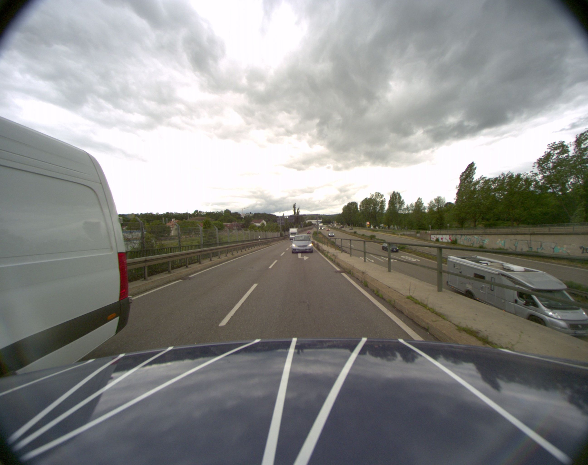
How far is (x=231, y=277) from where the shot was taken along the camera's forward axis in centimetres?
858

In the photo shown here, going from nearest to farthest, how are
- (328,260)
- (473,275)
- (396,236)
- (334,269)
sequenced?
(334,269) < (328,260) < (473,275) < (396,236)

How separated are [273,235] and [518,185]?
1912 inches

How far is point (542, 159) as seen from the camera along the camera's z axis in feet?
125

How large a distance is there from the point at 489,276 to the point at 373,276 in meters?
12.0

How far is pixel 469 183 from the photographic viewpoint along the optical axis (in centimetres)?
5241

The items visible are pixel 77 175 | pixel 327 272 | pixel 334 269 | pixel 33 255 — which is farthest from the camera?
pixel 334 269

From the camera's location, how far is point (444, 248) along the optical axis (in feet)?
133

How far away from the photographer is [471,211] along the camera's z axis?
48693 mm

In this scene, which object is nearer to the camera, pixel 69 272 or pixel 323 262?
pixel 69 272

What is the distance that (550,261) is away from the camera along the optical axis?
2647cm

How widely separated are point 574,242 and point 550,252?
296 centimetres

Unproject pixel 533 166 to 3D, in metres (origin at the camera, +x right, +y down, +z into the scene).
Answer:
(46.91, -13.47, 40.67)

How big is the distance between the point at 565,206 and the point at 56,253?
6750 cm

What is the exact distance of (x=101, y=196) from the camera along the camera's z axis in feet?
8.11

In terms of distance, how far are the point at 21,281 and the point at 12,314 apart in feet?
0.81

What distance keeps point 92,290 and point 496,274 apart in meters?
18.8

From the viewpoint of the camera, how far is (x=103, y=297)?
90.3 inches

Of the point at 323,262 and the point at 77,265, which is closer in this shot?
the point at 77,265

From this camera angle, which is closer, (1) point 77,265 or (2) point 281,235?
(1) point 77,265

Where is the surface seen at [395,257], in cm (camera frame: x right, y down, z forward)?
(1580, 357, 3254)

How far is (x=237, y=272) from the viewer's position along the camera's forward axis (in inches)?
372

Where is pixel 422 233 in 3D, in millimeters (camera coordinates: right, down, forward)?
(36406, -241, 58858)
